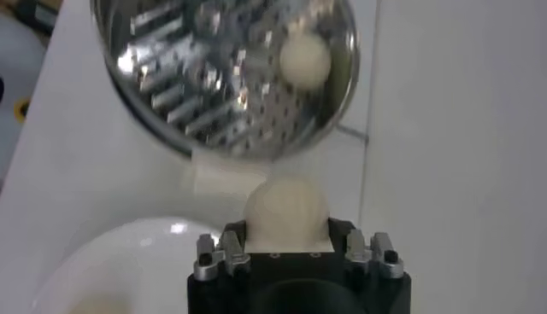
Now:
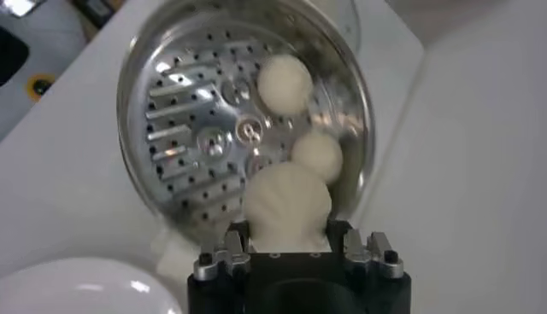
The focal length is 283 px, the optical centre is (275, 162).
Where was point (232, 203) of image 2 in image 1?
[240, 125]
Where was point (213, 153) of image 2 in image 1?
[207, 84]
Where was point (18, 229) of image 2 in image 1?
[66, 217]
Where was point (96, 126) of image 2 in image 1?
[92, 108]
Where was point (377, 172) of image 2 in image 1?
[371, 72]
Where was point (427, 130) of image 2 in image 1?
[408, 11]
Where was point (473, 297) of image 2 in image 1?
[491, 142]
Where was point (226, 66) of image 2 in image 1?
out of view
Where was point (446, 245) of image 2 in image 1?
[455, 109]
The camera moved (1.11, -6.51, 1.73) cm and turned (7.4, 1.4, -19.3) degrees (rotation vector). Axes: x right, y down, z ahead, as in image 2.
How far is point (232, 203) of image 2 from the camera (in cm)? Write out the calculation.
Same point in image 1: (240, 125)
Lens distortion: small
Without the rotation = (240, 125) rotated by (-7.4, -1.4, 19.3) degrees = (242, 150)
Shift in y = 150 - 203 = -53 px
Pixels from centre = 150 - 162 = -12 px
Depth = (focal length × move down - pixels from centre × move ahead) / shift = (283 × (-6.51) - (-12) × 1.73) / (-53) = (-1842.33 - (-20.76)) / (-53) = -1821.57 / (-53) = 34.4 cm
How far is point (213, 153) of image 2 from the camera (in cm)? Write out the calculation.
Same point in image 1: (207, 84)
Lens distortion: small
Without the rotation = (207, 84) rotated by (-7.4, -1.4, 19.3) degrees = (225, 103)
Shift in y = 103 - 153 = -50 px
Pixels from centre = 103 - 162 = -59 px
Depth = (focal length × move down - pixels from centre × move ahead) / shift = (283 × (-6.51) - (-59) × 1.73) / (-50) = (-1842.33 - (-102.07)) / (-50) = -1740.26 / (-50) = 34.8 cm
